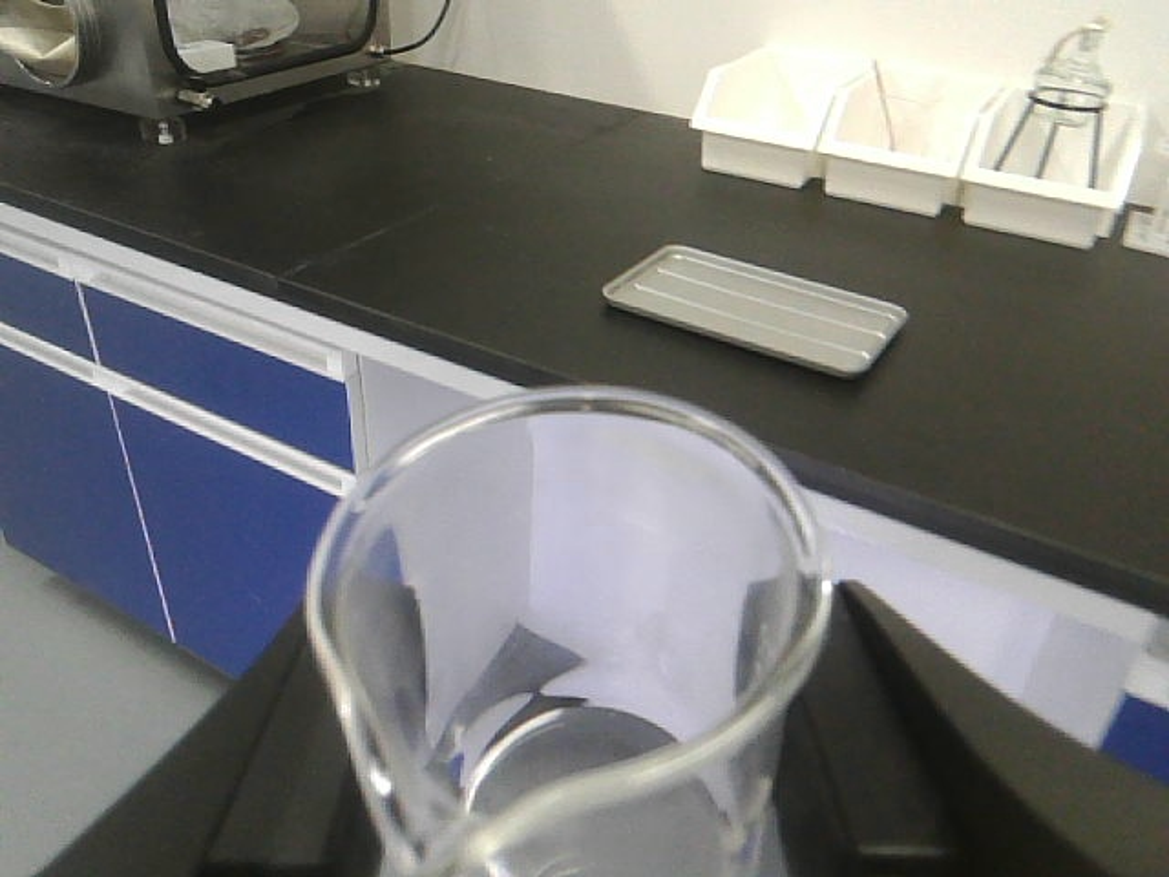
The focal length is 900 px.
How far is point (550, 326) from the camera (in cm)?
76.2
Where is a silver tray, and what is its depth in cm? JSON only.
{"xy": [822, 327], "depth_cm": 77.2}
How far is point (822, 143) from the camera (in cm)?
104.9
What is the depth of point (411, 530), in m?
0.12
